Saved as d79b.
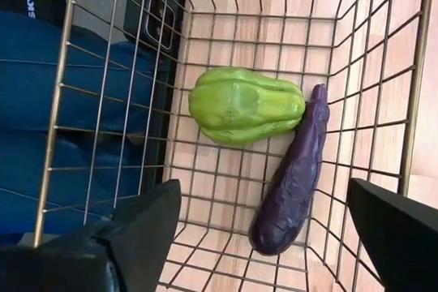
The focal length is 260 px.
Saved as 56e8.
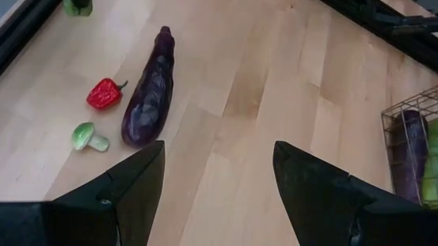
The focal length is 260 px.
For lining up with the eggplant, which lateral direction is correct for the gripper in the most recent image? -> Left.
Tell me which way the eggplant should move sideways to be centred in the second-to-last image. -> Left.
